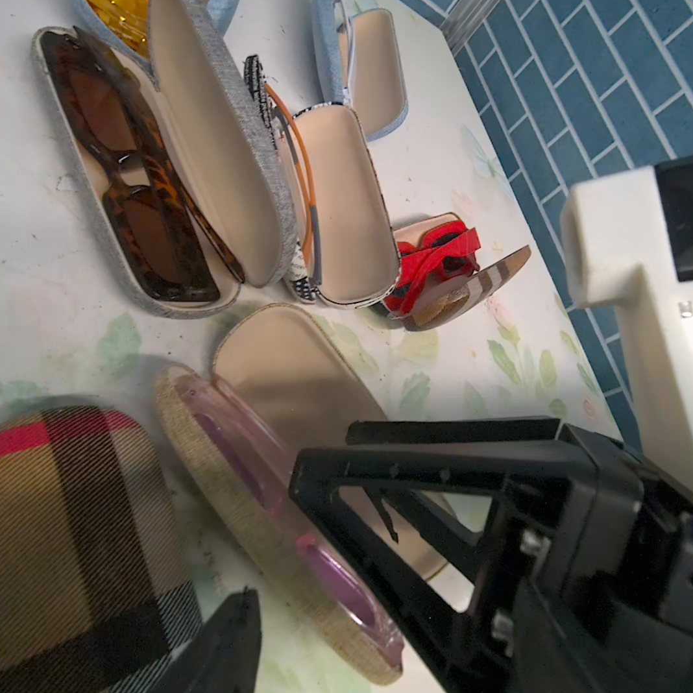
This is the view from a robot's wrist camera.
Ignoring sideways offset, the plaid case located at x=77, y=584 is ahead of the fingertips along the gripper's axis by 3.0 cm.
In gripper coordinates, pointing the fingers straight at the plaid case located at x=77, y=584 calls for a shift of 9.9 cm left and 3.9 cm down.
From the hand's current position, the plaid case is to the left.
